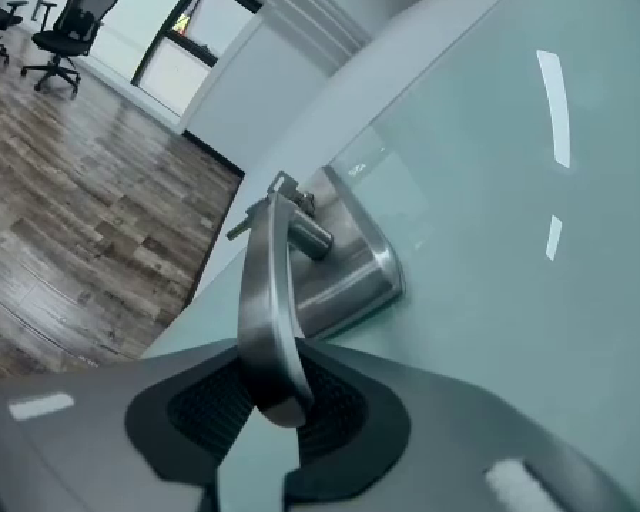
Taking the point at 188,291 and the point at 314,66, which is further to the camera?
the point at 314,66

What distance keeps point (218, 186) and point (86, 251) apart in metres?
1.440

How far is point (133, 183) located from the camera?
3.496 ft

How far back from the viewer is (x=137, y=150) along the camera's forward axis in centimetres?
122.7

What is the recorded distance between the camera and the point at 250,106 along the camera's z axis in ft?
5.989

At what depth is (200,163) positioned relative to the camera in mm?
1854

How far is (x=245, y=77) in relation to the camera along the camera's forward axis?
5.358 ft

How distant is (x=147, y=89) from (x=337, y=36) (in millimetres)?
2194

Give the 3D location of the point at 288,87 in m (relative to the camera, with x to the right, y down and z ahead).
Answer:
(-0.248, -1.695, 1.786)

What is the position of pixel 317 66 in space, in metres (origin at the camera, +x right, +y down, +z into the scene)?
(0.061, -1.863, 1.690)

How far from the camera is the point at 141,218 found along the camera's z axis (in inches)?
39.90

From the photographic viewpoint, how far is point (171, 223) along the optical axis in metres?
1.200

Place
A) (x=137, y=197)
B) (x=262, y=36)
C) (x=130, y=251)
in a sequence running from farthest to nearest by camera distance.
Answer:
(x=262, y=36) > (x=137, y=197) > (x=130, y=251)

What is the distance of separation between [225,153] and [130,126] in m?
1.053

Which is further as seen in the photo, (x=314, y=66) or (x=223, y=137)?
(x=223, y=137)

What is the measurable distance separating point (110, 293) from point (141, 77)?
2581 mm

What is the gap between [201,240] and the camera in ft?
4.440
